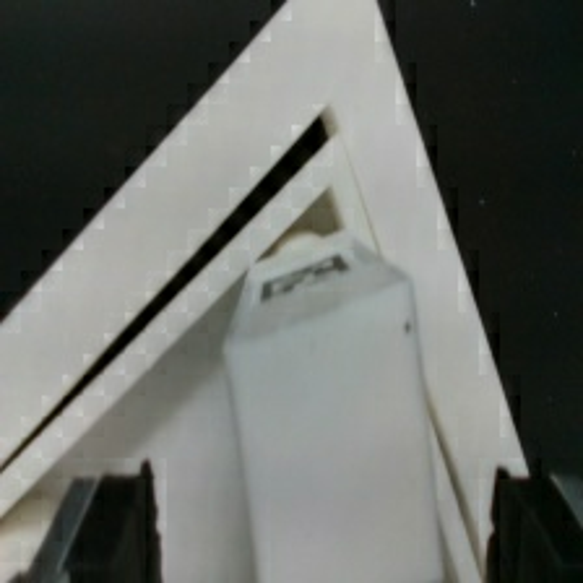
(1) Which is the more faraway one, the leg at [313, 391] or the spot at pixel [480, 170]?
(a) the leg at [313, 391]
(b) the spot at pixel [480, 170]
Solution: (b) the spot at pixel [480, 170]
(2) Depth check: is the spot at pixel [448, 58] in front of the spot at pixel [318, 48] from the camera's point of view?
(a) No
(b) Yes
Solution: (a) No
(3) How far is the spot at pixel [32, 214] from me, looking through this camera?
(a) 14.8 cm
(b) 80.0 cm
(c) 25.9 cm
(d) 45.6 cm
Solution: (a) 14.8 cm
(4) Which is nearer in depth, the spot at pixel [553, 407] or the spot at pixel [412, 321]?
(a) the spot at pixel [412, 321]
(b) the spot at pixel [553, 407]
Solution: (a) the spot at pixel [412, 321]
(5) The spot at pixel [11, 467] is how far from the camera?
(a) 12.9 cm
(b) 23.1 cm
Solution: (a) 12.9 cm
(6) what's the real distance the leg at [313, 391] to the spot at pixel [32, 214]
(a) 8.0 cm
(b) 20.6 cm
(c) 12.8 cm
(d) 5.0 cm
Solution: (c) 12.8 cm
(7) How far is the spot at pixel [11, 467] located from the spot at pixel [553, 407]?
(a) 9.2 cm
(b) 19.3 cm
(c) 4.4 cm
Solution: (b) 19.3 cm
